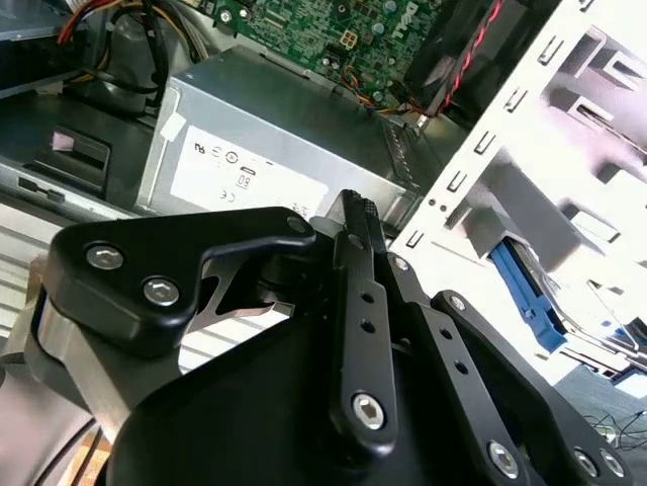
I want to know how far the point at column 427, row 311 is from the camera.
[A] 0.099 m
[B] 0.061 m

A

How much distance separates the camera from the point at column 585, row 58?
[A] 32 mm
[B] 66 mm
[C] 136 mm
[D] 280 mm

D

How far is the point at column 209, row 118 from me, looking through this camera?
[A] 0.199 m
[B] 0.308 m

A

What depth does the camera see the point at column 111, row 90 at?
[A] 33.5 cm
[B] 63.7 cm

A

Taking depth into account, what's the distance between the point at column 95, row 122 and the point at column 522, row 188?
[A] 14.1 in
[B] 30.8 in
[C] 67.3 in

A

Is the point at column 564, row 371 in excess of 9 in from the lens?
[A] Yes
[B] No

A

